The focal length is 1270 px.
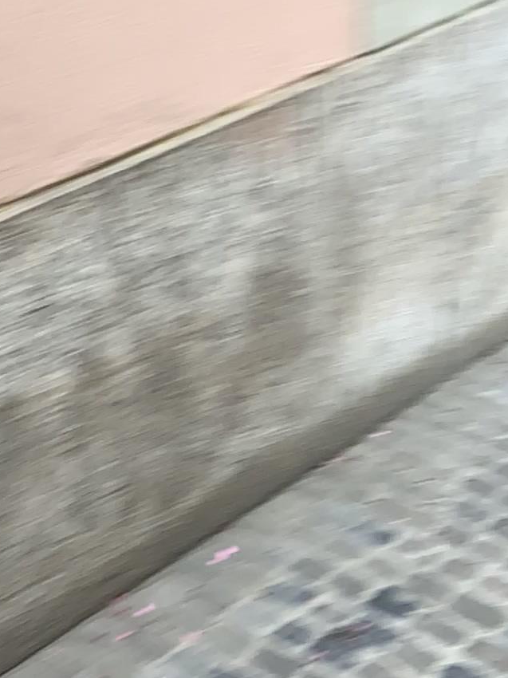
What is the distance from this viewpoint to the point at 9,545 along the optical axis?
7.55 ft

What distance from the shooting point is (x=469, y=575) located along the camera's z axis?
2717 millimetres

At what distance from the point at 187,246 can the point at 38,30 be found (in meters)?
0.60

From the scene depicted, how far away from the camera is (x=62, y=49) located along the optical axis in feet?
7.11

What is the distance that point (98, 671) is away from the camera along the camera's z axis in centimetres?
237

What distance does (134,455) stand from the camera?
2.55 metres

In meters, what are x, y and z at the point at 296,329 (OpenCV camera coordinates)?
(0.10, -0.02, 2.92)

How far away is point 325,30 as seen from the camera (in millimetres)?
2704

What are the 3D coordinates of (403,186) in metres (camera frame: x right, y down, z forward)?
(0.38, -0.38, 3.19)

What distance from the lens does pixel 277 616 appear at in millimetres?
2540

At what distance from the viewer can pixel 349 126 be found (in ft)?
9.68

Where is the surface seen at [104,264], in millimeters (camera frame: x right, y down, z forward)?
(-280, -140, 2357)

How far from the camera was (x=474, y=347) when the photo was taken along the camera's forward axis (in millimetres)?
3761
